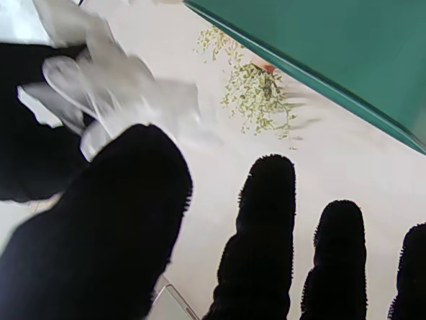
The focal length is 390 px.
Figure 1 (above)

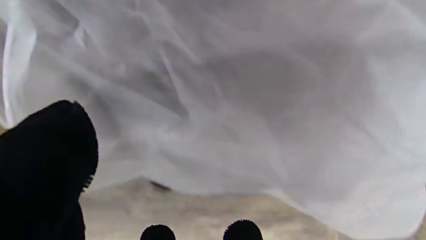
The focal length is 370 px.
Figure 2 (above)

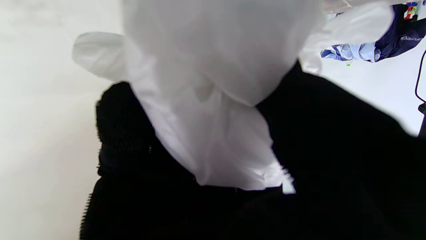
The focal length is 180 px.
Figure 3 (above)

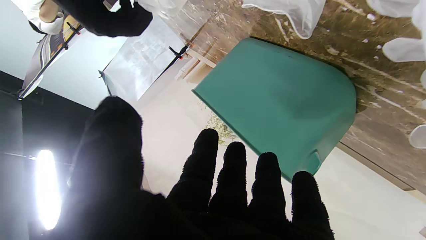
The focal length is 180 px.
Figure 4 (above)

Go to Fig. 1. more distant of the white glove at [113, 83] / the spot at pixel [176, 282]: The spot at pixel [176, 282].
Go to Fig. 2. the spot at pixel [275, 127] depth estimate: 13.9 cm.
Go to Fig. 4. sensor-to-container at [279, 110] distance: 23.2 cm.
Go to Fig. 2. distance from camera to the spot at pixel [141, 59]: 11.2 cm.
